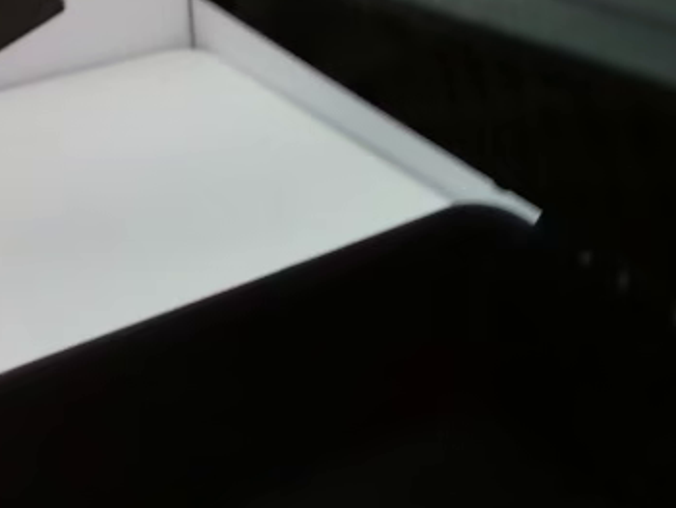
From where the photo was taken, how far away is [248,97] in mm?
683

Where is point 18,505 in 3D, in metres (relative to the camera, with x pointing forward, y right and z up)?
(0.319, -0.086, -0.068)

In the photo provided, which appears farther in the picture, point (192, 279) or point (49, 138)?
point (49, 138)

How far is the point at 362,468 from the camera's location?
1.308 feet

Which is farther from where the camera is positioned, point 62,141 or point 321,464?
point 62,141

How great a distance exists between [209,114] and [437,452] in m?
0.31

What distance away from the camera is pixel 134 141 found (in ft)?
2.09

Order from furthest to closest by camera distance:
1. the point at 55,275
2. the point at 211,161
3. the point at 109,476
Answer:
the point at 211,161 > the point at 55,275 > the point at 109,476

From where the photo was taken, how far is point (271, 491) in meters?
0.39

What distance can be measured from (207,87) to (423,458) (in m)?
0.34

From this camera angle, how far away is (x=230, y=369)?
0.35 meters

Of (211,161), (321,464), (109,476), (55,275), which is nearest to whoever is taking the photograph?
(109,476)

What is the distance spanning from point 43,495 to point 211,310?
6.9 centimetres

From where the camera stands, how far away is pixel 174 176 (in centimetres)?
60.9

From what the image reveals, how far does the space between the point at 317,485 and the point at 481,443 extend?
0.06m

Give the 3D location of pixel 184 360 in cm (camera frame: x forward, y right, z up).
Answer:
(33.4, -4.3, -3.0)

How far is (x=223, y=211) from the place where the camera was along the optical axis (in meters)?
0.58

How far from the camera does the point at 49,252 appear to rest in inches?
21.52

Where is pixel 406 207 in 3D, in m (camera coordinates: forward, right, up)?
(0.595, 0.034, 0.023)

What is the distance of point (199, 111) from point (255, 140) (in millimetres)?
43

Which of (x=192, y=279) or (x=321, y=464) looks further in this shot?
(x=192, y=279)

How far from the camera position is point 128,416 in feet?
1.08

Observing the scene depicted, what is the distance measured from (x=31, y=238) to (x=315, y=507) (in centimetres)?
23.4
